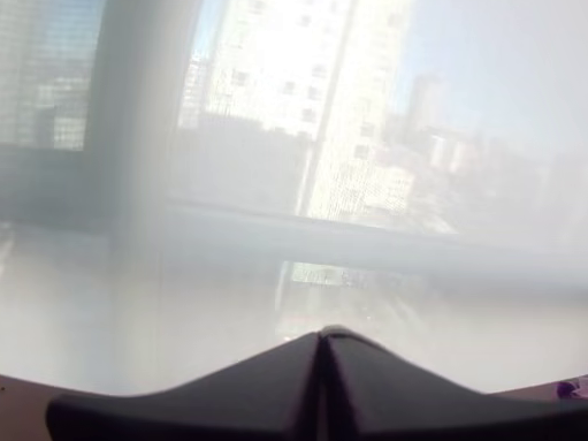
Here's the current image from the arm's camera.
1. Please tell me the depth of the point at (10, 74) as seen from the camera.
The depth is 420 millimeters.
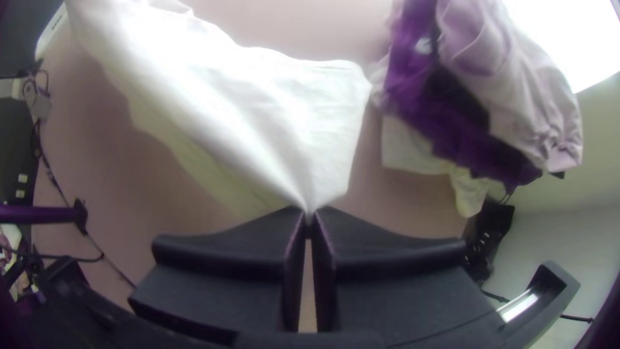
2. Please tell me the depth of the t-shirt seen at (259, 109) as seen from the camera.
The depth is 131 millimeters.
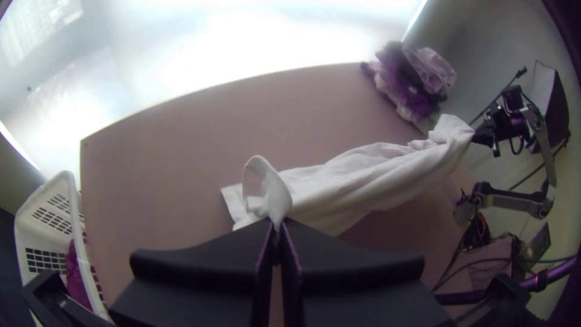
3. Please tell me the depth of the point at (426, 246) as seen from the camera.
The depth is 412 millimeters.
